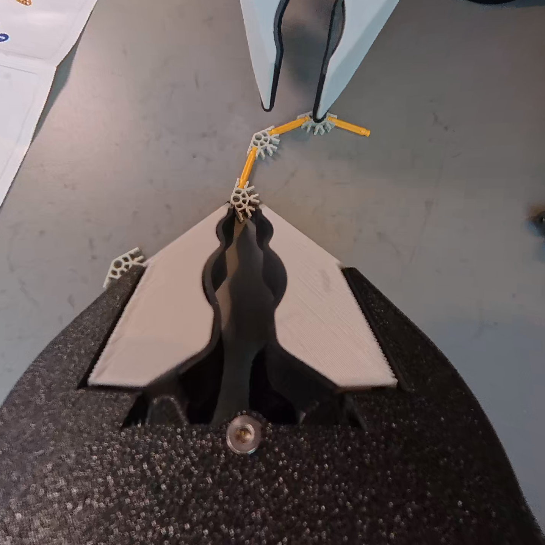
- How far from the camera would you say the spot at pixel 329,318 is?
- 0.082 meters.
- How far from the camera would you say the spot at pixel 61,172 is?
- 0.140 meters.
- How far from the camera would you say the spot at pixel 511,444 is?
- 0.159 meters.
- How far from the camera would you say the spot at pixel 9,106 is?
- 0.139 meters.
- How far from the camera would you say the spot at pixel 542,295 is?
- 0.175 meters.
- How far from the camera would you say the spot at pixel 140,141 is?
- 0.149 meters.
